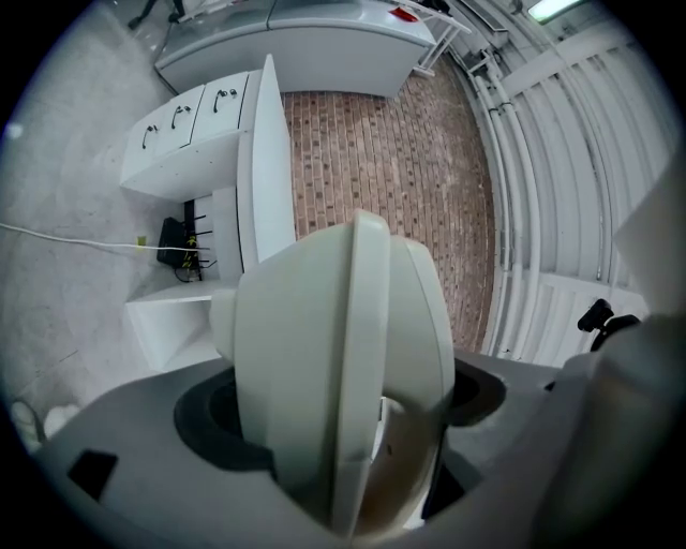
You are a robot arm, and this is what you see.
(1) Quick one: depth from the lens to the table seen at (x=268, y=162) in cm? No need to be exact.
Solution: 48 cm
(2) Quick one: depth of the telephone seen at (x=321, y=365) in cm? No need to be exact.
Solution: 6 cm
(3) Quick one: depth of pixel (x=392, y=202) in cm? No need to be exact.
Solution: 101 cm
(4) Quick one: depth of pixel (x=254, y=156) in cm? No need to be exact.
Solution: 36 cm
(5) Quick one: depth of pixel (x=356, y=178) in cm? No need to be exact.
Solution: 95 cm
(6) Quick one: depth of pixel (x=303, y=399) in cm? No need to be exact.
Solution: 6 cm
